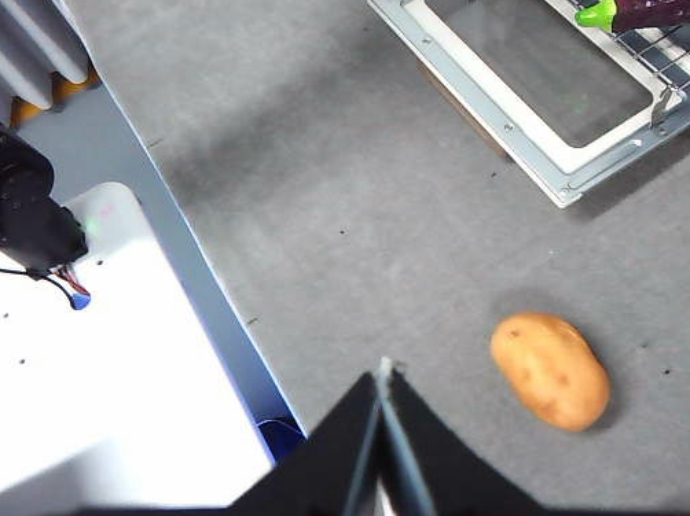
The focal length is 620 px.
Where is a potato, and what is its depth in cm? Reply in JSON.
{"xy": [544, 357], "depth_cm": 42.5}
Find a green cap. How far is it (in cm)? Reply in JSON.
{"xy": [597, 15], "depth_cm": 48.6}
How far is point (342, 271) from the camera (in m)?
0.528
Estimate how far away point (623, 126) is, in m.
0.507
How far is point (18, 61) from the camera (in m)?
1.524
